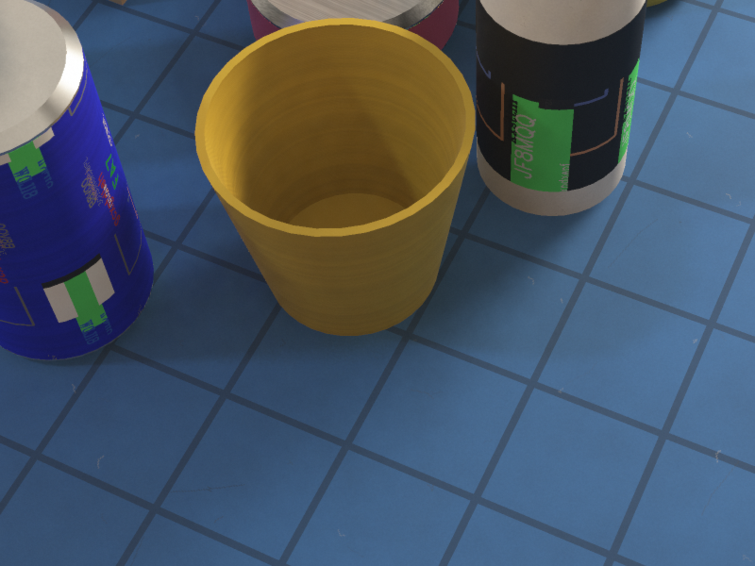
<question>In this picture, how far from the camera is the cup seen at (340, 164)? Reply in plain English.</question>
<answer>Relative to the camera, the cup seen at (340, 164) sits at a depth of 53.9 centimeters.</answer>
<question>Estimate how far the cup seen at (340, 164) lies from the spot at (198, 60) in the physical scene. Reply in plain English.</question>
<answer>The spot at (198, 60) and the cup seen at (340, 164) sit about 9.5 centimeters from each other.</answer>
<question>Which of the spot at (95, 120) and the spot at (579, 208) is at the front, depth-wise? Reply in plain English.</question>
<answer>The nearer to the camera, of the spot at (95, 120) and the spot at (579, 208), is the spot at (95, 120).</answer>
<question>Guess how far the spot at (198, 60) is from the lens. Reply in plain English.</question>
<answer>From the viewpoint of this photo, the spot at (198, 60) is 59.7 centimeters away.</answer>
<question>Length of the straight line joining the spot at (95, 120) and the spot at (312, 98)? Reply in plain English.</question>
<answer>The 3D distance between the spot at (95, 120) and the spot at (312, 98) comes to 9.0 centimeters.</answer>
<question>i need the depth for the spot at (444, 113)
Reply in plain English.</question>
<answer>The camera depth at the spot at (444, 113) is 49.2 centimeters.</answer>
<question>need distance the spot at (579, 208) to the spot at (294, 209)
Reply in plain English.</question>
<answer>The spot at (294, 209) lies at a distance from the spot at (579, 208) of about 10.5 centimeters.</answer>
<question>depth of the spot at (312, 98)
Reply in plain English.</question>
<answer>Looking through the camera, the spot at (312, 98) is about 51.5 centimeters away.</answer>
